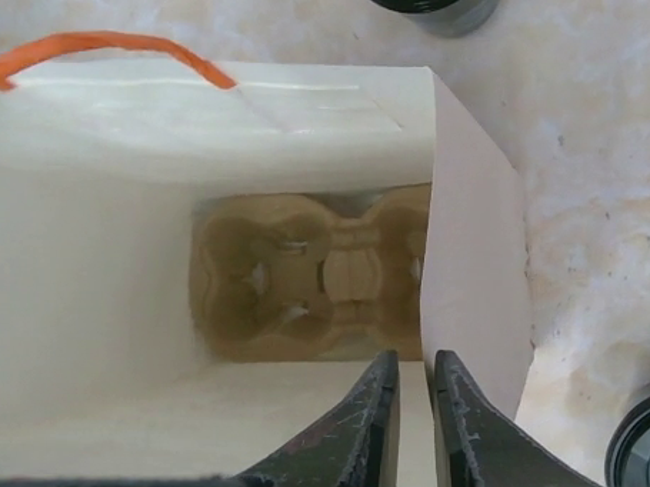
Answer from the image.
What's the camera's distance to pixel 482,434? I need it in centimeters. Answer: About 8.7 centimeters.
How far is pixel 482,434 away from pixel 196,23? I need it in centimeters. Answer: Roughly 45.2 centimeters in a straight line.
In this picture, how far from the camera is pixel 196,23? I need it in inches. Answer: Around 19.0 inches.
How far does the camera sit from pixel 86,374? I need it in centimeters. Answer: It's about 32.7 centimeters away.
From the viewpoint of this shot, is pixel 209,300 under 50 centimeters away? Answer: yes
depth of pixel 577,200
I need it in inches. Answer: 14.8 inches or so.
